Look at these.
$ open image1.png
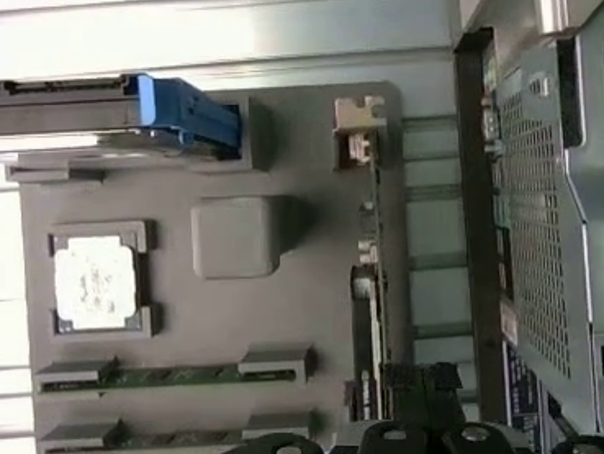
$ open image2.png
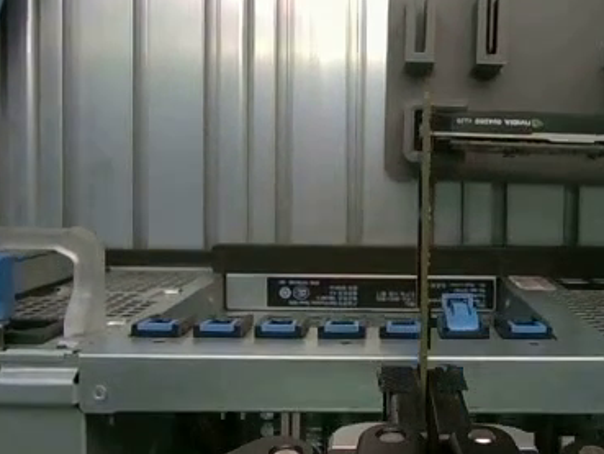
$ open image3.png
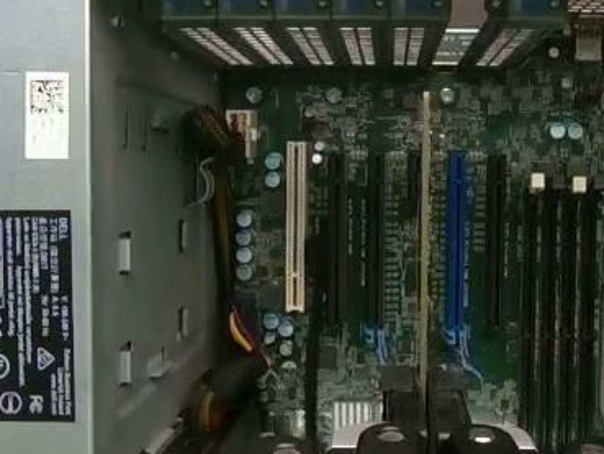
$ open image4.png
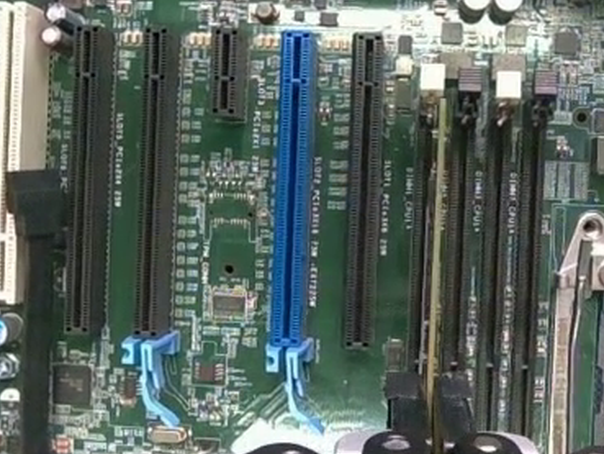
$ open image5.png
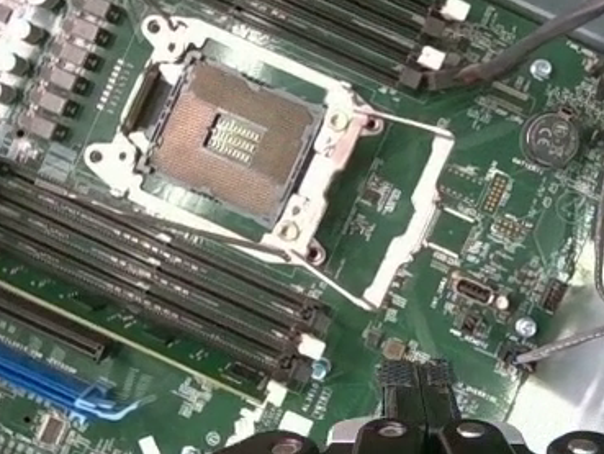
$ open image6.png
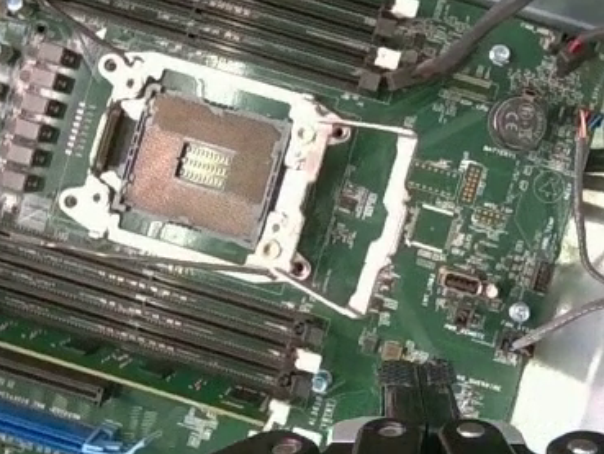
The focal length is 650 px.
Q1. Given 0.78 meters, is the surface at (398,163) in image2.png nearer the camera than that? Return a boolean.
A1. True

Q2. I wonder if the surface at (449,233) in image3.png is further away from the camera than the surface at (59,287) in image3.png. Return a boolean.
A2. True

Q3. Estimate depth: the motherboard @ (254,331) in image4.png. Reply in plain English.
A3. 0.199 meters from the camera.

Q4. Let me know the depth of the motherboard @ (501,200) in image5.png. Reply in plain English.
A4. The camera is 0.246 meters from the motherboard @ (501,200) in image5.png.

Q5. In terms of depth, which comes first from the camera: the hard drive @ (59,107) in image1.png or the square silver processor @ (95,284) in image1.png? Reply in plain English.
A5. Pretty sure it's the hard drive.

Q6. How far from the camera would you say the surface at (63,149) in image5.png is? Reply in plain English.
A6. I'd say 0.267 meters.

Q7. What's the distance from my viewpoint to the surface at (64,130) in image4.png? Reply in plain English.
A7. The depth is 0.204 meters.

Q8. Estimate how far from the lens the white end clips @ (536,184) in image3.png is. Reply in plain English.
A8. Depth: 0.303 meters.

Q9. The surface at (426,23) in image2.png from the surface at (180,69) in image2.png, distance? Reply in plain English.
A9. It comes to 0.137 meters.

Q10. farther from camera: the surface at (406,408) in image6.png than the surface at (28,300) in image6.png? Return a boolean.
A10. False

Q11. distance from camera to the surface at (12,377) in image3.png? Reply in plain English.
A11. 0.209 meters, roughly.

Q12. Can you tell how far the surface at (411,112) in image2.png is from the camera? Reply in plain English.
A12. The surface at (411,112) in image2.png sits about 0.305 meters away.

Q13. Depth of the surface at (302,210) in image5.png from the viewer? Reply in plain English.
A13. Approximately 0.250 meters.

